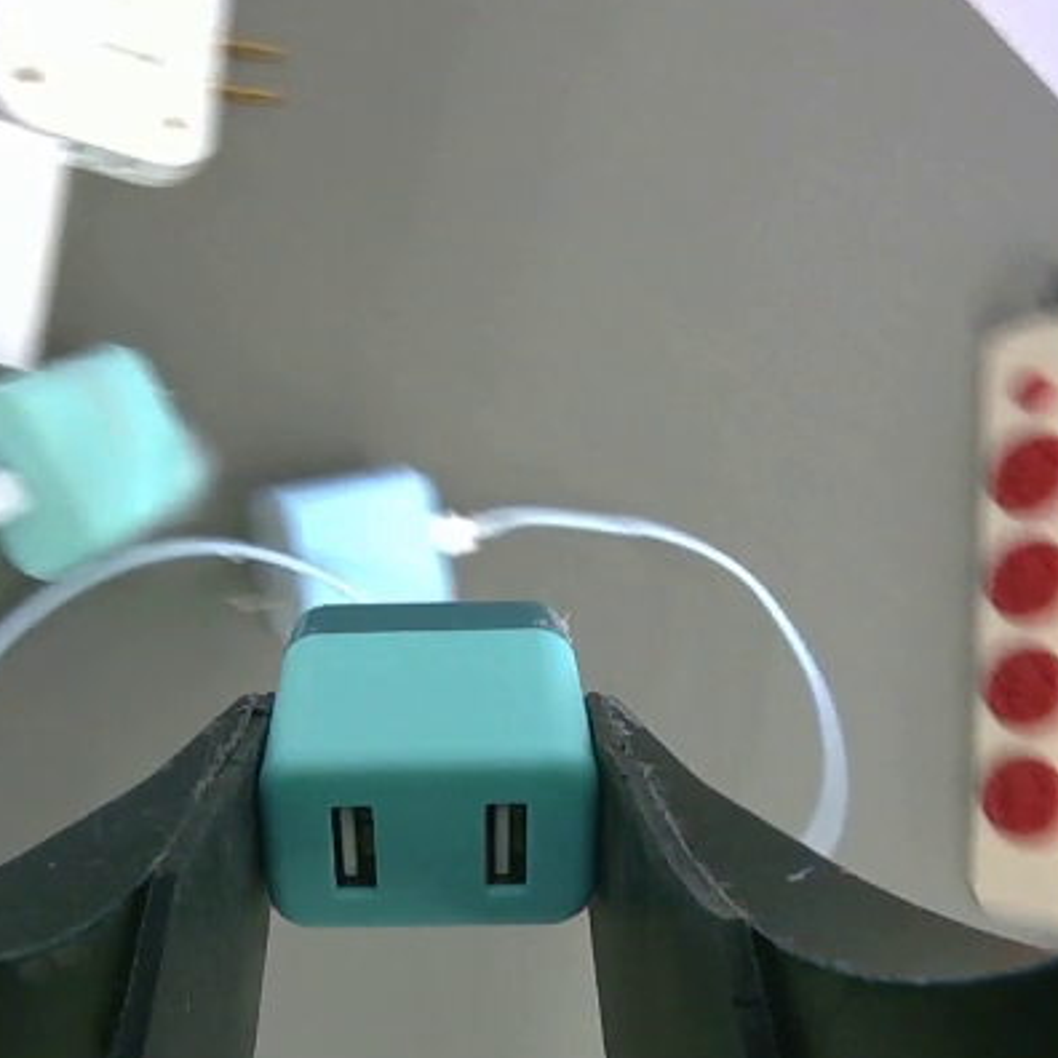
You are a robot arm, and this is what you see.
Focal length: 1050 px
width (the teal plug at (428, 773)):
3.8 cm.
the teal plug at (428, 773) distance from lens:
12.0 cm.
